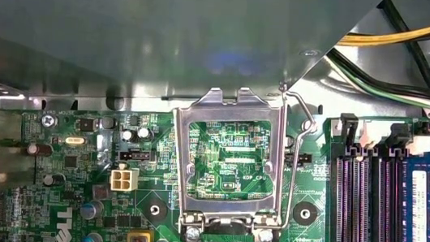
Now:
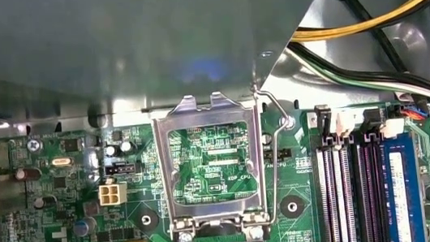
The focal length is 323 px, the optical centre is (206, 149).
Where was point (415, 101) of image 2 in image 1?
out of view
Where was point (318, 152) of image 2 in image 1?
[339, 161]
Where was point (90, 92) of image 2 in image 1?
[112, 72]
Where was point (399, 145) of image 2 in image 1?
[425, 164]
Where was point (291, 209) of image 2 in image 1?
[304, 215]
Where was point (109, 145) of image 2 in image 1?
[126, 130]
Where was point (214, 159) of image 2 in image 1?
[231, 156]
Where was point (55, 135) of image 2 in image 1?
[71, 112]
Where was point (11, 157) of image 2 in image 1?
[24, 131]
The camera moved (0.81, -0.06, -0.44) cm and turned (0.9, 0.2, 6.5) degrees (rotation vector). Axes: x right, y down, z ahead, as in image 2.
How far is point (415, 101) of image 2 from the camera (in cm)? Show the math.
Match in image 1: out of view, so can't triangulate
Depth ≈ 16.1 cm
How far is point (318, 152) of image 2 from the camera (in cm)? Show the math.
Match in image 1: (339, 161)
Lens distortion: small
Corrected for the turn = (339, 161) rotated by (-0.9, -0.2, -6.5) degrees = (339, 151)
Parallax in x = 339 − 318 = 21 px
Pixels from centre = 339 − 206 = 133 px
Depth = (focal length × move right − pixels from centre × move ahead) ÷ parallax = (323 × 0.81 − 133 × (-0.44)) ÷ 21 = (261.63 − (-58.52)) ÷ 21 = 320.15 ÷ 21 = 15.2 cm
